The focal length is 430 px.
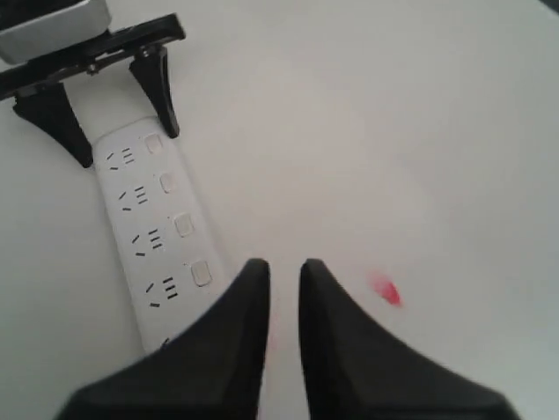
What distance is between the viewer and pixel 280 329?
1.102 ft

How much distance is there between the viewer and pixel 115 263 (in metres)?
0.367

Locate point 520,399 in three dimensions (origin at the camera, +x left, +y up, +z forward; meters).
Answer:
(-0.164, -0.128, 0.303)

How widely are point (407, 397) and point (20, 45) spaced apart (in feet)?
1.028

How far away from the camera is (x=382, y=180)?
0.372 meters

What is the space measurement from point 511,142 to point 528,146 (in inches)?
0.55

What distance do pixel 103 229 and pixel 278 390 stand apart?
0.653 feet

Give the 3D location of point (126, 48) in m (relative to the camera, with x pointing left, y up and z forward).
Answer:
(0.119, 0.125, 0.334)

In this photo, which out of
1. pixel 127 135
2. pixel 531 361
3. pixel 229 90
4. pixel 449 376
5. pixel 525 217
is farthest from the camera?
pixel 229 90

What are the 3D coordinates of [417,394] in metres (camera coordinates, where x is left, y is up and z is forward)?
(-0.018, -0.024, 0.057)

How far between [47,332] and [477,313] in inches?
13.04

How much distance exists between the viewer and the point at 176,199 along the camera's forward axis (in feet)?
1.166

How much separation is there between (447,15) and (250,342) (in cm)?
44.9

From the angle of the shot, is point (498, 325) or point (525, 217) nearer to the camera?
point (498, 325)

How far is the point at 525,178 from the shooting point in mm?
360

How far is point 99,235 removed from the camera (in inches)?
14.91

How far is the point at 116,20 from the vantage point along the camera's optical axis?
47.2cm

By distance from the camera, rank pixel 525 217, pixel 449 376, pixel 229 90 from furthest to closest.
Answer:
pixel 229 90, pixel 525 217, pixel 449 376

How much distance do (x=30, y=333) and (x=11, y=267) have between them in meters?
0.062

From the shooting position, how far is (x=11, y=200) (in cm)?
40.0

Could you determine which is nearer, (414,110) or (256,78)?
(414,110)

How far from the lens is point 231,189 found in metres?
0.383

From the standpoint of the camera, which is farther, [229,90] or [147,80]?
[229,90]
